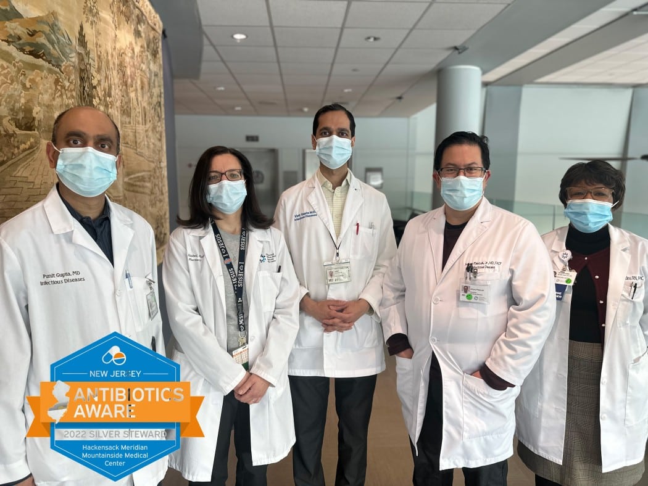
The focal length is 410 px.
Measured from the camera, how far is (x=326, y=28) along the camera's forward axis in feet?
14.5

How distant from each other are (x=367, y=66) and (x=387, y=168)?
171 inches

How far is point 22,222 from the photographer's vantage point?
1216mm

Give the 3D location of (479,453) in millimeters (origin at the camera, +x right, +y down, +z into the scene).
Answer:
(625, 845, 1657)

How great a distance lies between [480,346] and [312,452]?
95 centimetres

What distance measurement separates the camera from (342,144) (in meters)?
1.98

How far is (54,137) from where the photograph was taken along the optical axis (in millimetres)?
1303

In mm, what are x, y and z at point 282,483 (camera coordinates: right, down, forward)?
(-231, 1352, 2326)

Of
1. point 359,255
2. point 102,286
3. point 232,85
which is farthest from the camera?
point 232,85

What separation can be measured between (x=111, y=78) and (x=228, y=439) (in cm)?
208

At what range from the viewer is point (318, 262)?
6.46ft

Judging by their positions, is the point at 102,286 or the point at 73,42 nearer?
the point at 102,286

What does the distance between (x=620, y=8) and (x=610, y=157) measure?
201 inches

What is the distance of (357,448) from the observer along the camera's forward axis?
202cm

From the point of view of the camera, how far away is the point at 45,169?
1656 millimetres

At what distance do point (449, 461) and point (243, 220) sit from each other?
132 cm

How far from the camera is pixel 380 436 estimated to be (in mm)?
2781

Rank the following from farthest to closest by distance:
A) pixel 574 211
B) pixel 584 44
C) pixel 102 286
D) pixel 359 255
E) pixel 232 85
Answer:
pixel 232 85
pixel 584 44
pixel 359 255
pixel 574 211
pixel 102 286

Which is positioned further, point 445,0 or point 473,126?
point 473,126

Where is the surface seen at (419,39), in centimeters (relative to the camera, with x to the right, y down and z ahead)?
(110, -234, 475)

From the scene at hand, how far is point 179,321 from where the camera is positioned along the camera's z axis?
162cm

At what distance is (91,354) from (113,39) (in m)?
2.23

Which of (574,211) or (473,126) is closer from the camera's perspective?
(574,211)
